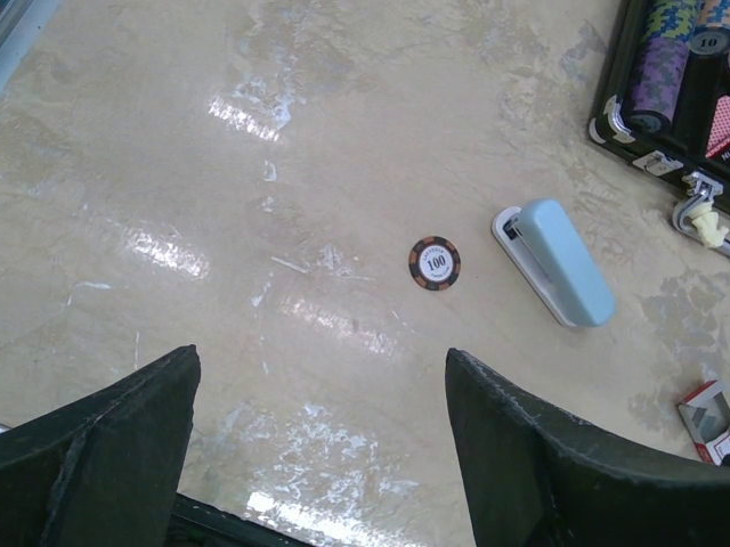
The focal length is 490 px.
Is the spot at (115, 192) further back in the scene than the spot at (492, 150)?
No
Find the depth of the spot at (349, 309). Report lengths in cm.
About 34.0 cm.
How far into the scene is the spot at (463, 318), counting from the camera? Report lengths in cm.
About 36.4 cm from the camera.
